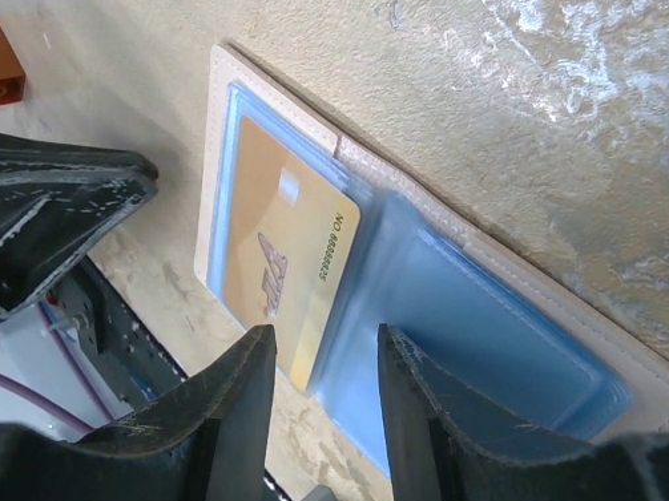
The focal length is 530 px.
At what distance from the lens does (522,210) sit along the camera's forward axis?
11.4cm

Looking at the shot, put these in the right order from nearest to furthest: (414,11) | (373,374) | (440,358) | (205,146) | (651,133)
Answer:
(651,133)
(414,11)
(440,358)
(373,374)
(205,146)

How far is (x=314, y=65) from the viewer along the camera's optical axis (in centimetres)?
14.1

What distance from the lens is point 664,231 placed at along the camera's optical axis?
0.314ft

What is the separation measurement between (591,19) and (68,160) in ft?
0.541

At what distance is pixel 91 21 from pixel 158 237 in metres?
0.097

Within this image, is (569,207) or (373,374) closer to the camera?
(569,207)

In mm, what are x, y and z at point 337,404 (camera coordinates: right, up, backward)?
(1, -53, -179)

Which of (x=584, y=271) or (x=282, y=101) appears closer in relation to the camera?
(x=584, y=271)

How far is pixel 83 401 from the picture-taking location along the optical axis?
1.748 feet

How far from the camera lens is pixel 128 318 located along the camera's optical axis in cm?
33.2

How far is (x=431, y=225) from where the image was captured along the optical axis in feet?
0.419

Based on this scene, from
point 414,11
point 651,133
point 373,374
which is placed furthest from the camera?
point 373,374

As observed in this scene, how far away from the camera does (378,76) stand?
128mm

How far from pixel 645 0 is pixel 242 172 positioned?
0.117m

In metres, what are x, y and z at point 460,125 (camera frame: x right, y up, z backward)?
(0.028, 0.028, -0.117)

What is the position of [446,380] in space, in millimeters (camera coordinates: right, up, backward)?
(21, -25, -99)

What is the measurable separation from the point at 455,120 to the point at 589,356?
58 mm

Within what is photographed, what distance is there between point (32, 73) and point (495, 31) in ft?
0.910

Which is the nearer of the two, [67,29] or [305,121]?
[305,121]

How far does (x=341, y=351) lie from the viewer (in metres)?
0.166

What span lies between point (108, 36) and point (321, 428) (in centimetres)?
18.2

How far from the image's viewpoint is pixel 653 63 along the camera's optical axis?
8.8 centimetres
